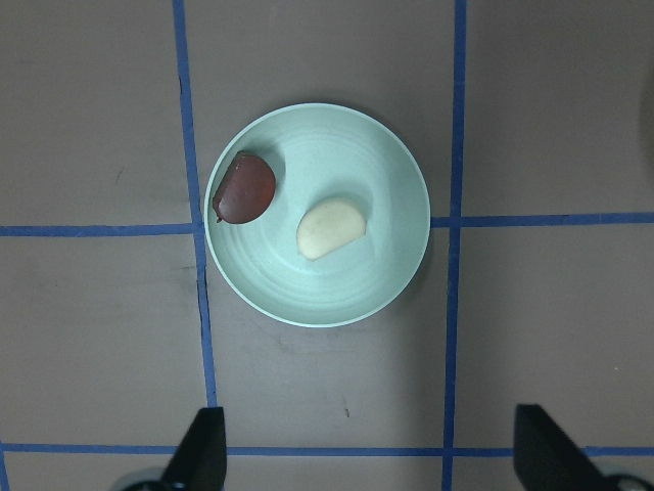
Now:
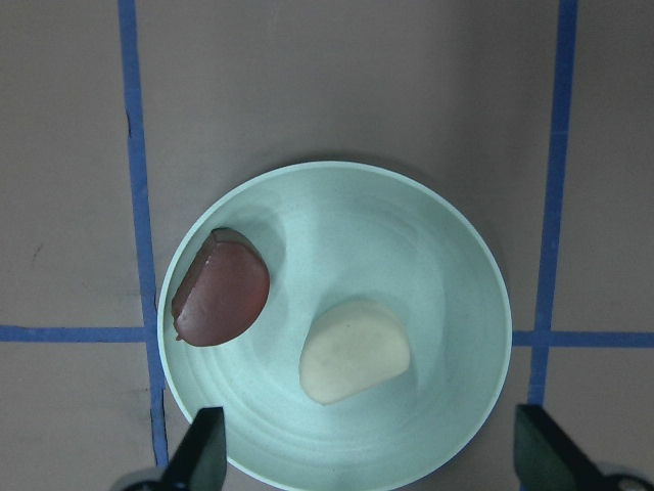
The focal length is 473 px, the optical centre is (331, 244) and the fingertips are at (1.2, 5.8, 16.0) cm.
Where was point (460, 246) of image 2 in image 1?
[397, 158]
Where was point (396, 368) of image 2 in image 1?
[357, 234]
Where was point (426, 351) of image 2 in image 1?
[379, 232]
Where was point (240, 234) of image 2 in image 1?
[256, 155]
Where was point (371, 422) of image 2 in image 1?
[344, 281]
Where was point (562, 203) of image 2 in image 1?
[463, 131]
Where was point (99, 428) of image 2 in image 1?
[162, 295]
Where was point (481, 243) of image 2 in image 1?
[408, 154]
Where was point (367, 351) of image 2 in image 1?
[338, 222]
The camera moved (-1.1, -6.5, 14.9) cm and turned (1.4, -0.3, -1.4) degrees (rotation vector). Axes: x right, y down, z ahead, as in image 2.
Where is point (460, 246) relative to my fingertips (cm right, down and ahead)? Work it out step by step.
Match in image 1: (397, 158)
Lens distortion: small
With the camera's turn undone = (397, 158) rotated by (-1.4, 0.3, 1.4) degrees = (401, 171)
Parallax in y = 171 − 246 = -75 px
Pixels from centre = 171 − 244 = -73 px
Depth = (focal length × move down − pixels from centre × move ahead) ÷ parallax = (473 × (-6.5) − (-73) × 14.9) ÷ (-75) = (-3074.5 − (-1087.7)) ÷ (-75) = -1986.8 ÷ (-75) = 26.5 cm
Right of the camera = (x − centre x) × depth ÷ focal length = (460 − 331) × 26.5 ÷ 473 = 7.2 cm
Down from the camera = (y − centre y) × depth ÷ focal length = (246 − 244) × 26.5 ÷ 473 = 0.1 cm
Offset = (right, down, depth) − fingertips = (7.2, 0.1, 26.5) − (1.2, 5.8, 16.0) = (6.0, -5.7, 10.5) cm
Between the fingers? no
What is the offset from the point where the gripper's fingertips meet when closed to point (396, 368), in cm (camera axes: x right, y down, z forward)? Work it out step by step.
Match in image 1: (357, 234)
Lens distortion: small
With the camera's turn undone = (357, 234) rotated by (-1.4, 0.3, 1.4) degrees = (360, 246)
Parallax in y = 246 − 368 = -122 px
Pixels from centre = 246 − 244 = 2 px
Depth = (focal length × move down − pixels from centre × move ahead) ÷ parallax = (473 × (-6.5) − 2 × 14.9) ÷ (-122) = (-3074.5 − 29.8) ÷ (-122) = -3104.3 ÷ (-122) = 25.4 cm
Right of the camera = (x − centre x) × depth ÷ focal length = (396 − 331) × 25.4 ÷ 473 = 3.5 cm
Down from the camera = (y − centre y) × depth ÷ focal length = (368 − 244) × 25.4 ÷ 473 = 6.7 cm
Offset = (right, down, depth) − fingertips = (3.5, 6.7, 25.4) − (1.2, 5.8, 16.0) = (2.3, 0.9, 9.4) cm
Between the fingers? no
